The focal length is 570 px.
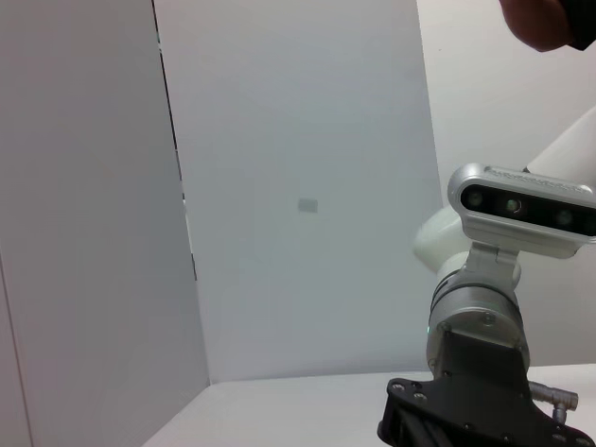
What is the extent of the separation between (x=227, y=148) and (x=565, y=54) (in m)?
0.832

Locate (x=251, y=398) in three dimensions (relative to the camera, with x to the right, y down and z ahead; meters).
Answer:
(-0.068, 0.255, 0.839)

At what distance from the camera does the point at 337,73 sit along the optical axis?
0.880m

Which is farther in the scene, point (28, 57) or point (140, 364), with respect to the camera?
point (140, 364)

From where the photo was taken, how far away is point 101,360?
66.7 centimetres

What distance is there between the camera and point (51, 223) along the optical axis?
0.614 meters

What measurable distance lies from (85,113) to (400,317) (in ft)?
1.746

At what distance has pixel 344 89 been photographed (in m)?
0.879

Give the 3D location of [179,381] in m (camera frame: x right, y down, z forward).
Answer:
(-0.173, 0.230, 0.841)

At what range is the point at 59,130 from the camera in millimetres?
648

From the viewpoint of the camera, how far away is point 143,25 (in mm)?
886

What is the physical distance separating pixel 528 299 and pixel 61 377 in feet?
3.520

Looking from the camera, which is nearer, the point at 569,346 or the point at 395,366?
the point at 395,366

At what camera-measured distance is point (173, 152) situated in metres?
0.928

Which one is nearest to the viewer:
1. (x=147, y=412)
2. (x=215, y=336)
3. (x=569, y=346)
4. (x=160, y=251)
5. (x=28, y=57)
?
(x=28, y=57)

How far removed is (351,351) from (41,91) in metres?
0.571

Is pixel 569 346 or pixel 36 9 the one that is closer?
pixel 36 9

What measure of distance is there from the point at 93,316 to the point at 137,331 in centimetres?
9.7

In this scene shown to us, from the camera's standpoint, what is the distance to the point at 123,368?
0.708 metres

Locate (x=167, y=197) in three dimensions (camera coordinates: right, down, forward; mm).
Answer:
(-199, -39, 883)

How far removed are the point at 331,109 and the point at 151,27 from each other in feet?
1.026

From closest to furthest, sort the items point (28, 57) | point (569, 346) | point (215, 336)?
point (28, 57) → point (215, 336) → point (569, 346)

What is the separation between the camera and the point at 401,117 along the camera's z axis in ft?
2.845
